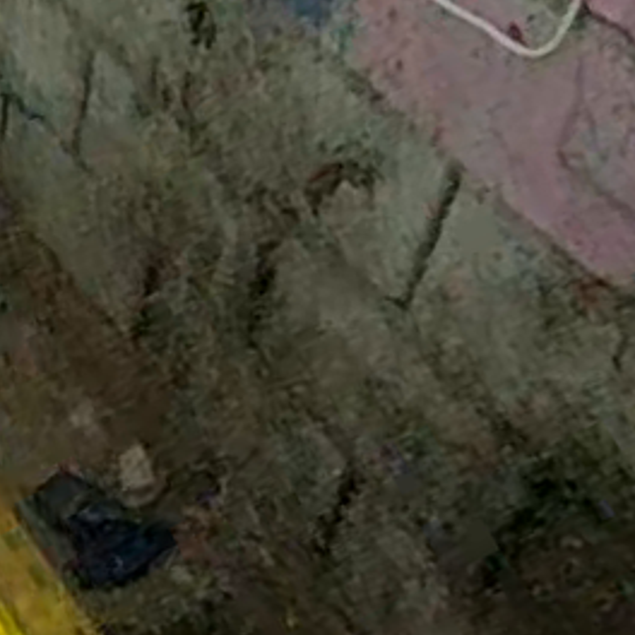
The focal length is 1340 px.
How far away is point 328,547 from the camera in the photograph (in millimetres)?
1706

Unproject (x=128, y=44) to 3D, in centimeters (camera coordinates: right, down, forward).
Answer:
(-25.0, -36.3, 175.8)

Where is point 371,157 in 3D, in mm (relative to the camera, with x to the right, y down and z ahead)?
(58, -172, 1450)

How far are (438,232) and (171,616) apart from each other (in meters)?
0.74

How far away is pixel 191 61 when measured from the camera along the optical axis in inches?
65.65

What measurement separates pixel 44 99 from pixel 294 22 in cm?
57.7

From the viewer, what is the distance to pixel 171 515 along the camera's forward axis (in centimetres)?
185.7

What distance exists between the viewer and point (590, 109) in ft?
3.94

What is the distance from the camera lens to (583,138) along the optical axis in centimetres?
121.5

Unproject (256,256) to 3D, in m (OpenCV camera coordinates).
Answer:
(-0.076, -0.076, 1.679)

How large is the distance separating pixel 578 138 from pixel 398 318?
0.35 meters

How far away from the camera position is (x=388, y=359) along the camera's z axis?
1.54m

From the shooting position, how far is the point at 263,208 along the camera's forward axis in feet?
5.35

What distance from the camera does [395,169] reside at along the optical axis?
142.7cm

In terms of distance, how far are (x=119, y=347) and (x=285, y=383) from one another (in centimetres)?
39.9

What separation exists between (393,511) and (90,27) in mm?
766

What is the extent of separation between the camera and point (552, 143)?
1243 millimetres
